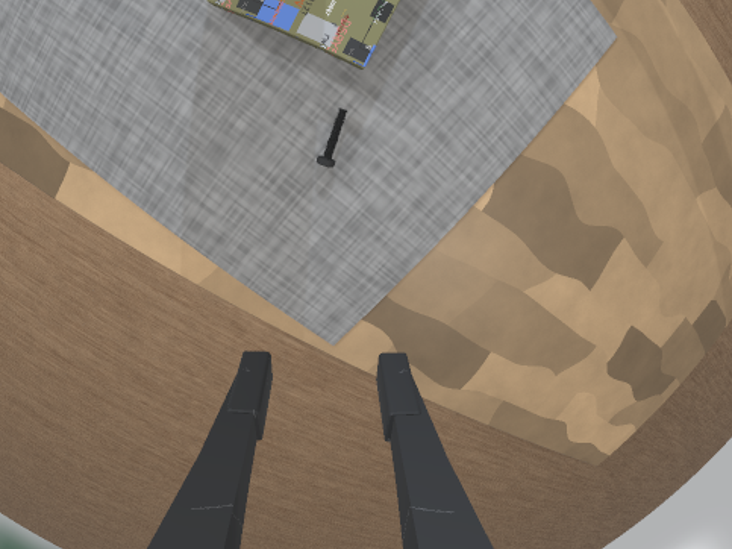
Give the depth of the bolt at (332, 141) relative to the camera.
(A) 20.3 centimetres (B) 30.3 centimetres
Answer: (B)
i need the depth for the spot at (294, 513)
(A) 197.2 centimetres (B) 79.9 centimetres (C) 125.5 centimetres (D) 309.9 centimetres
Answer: (A)
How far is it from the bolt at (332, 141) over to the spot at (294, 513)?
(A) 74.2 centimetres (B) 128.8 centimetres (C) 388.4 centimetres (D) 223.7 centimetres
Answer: (D)
